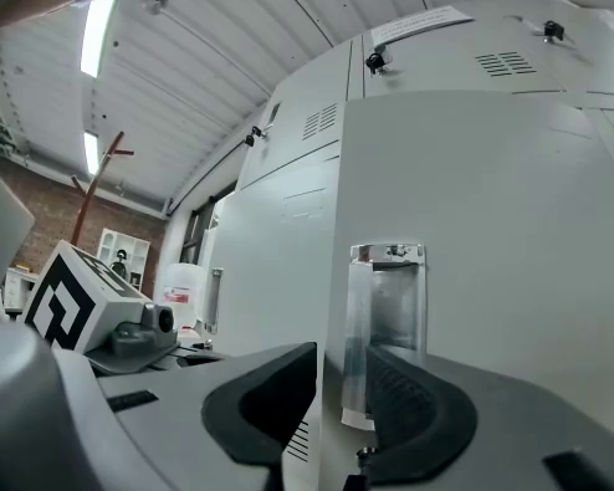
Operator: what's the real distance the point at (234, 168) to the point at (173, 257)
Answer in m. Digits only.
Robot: 2.18
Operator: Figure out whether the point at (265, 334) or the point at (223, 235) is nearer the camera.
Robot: point at (265, 334)
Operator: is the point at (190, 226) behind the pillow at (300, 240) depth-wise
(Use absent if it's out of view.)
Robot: absent
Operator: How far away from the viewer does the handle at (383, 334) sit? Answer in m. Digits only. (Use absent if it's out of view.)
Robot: 0.10
